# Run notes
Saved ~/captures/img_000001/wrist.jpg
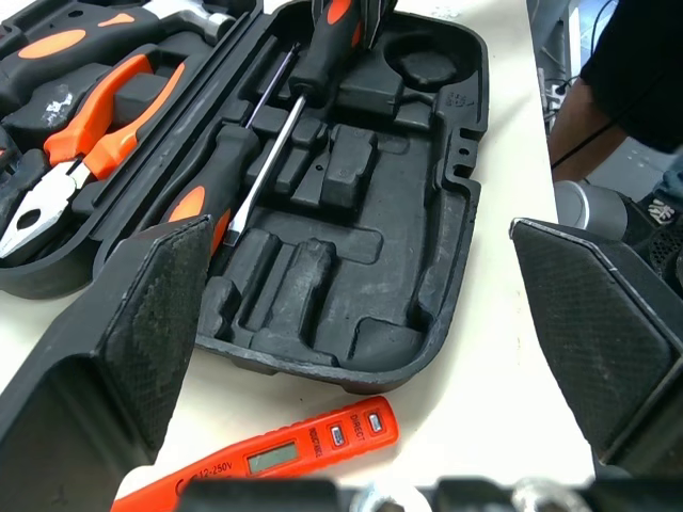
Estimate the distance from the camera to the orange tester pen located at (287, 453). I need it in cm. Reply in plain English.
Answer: Judging by eye, the orange tester pen located at (287, 453) is 14.7 cm from the camera.
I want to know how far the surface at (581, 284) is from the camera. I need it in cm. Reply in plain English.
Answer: The surface at (581, 284) appears at a camera distance of 7.4 cm.
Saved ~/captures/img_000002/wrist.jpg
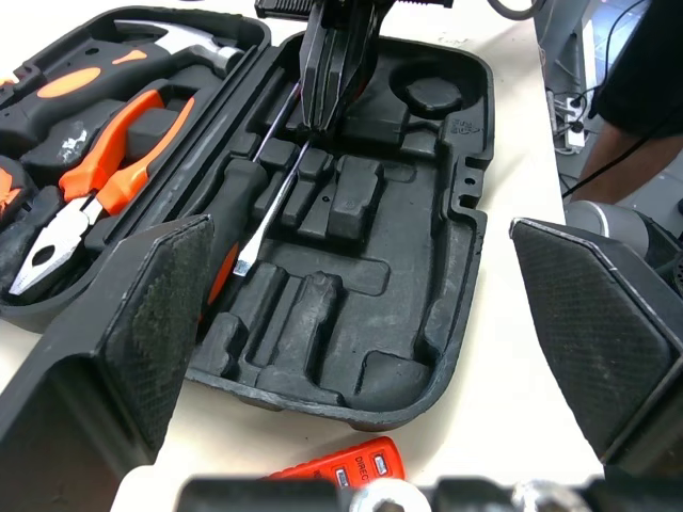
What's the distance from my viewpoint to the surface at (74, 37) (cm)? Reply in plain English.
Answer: From the lens, the surface at (74, 37) is about 28.2 cm away.
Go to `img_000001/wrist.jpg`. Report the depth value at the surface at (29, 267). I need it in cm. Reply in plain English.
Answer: The surface at (29, 267) sits 16.2 cm from the camera.
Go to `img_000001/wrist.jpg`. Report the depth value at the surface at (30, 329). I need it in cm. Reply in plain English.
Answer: The surface at (30, 329) is at a depth of 18.6 cm.
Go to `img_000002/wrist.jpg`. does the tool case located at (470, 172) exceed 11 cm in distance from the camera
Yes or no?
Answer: yes
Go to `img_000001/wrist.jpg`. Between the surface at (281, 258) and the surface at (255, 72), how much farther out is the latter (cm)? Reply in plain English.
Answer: The depth gap between the surface at (281, 258) and the farther surface at (255, 72) is 5.2 cm.
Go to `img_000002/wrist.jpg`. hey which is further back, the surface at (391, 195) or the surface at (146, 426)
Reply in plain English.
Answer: Between the surface at (391, 195) and the surface at (146, 426), the object deeper in the scene is the surface at (391, 195).
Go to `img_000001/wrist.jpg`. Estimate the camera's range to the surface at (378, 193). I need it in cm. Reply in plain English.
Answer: The surface at (378, 193) sits 21.8 cm from the camera.
